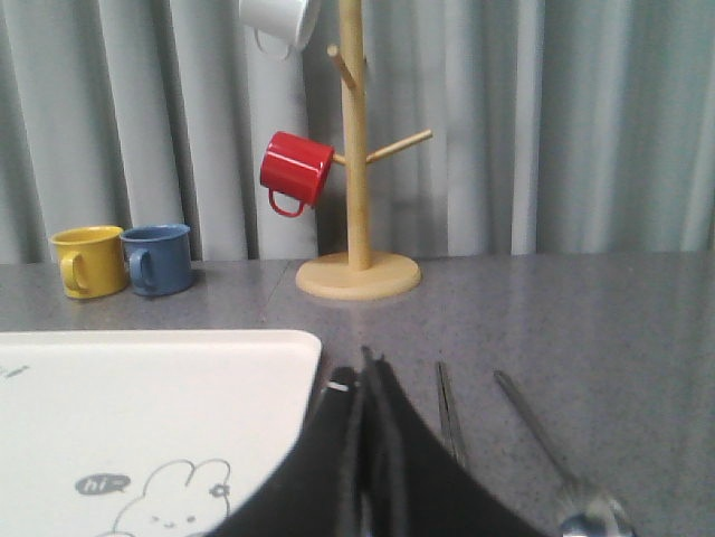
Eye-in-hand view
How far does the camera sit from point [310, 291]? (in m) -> It's 0.614 metres away.
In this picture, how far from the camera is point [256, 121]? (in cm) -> Approximately 69.1 centimetres.
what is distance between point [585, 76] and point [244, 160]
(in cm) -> It comes to 43.9 centimetres.
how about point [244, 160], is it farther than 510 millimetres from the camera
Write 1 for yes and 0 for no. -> 1
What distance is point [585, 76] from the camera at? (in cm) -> Around 67.7 centimetres.
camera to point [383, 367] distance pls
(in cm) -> The depth is 11.1 centimetres.
